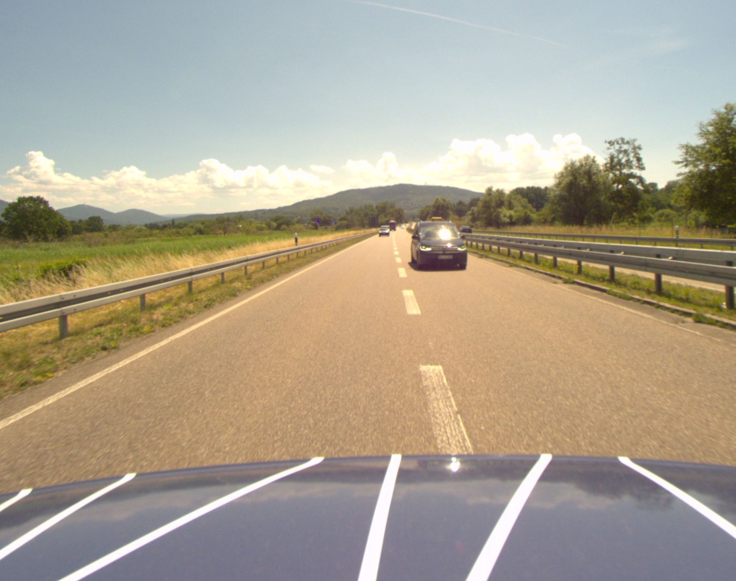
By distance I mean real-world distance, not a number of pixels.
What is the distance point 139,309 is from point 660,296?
1109 centimetres

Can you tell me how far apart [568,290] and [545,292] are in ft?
2.95

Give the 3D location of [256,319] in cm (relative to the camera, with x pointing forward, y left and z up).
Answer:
(866, 209, -51)

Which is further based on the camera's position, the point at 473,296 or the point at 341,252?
the point at 341,252

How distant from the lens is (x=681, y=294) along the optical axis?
9149 millimetres

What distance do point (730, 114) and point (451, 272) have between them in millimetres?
28919

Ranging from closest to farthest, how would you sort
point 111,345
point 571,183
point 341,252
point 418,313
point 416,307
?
point 111,345 < point 418,313 < point 416,307 < point 341,252 < point 571,183

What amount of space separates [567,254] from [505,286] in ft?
9.23

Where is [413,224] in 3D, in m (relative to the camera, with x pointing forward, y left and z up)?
(20.73, -2.19, 3.14)

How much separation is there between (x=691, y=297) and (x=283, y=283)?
10.4 meters

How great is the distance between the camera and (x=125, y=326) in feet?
25.1

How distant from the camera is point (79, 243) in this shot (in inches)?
2576

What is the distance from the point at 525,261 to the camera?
1747 cm

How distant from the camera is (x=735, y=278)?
21.5 ft

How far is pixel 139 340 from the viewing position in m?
7.07

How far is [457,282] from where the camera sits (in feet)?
42.1

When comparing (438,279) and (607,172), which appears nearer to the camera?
(438,279)

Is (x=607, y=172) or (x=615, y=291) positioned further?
(x=607, y=172)

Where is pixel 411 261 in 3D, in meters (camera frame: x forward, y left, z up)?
(20.45, -2.05, 1.37)

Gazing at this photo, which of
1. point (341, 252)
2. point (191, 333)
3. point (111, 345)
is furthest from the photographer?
point (341, 252)

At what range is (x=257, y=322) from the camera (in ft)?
27.4

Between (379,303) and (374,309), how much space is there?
0.68m

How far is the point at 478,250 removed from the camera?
25791 millimetres
